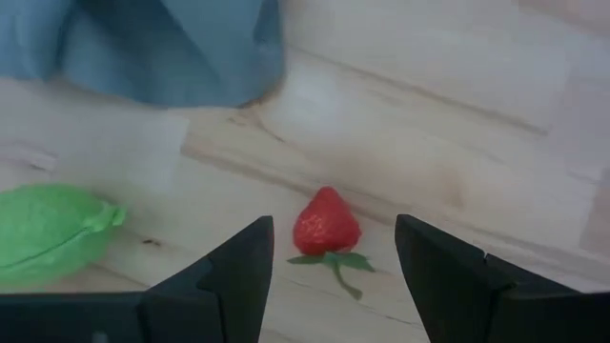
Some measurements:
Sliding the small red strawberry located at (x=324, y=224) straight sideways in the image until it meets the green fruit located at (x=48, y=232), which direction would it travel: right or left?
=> left
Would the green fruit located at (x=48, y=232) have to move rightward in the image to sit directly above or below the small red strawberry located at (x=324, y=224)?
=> yes
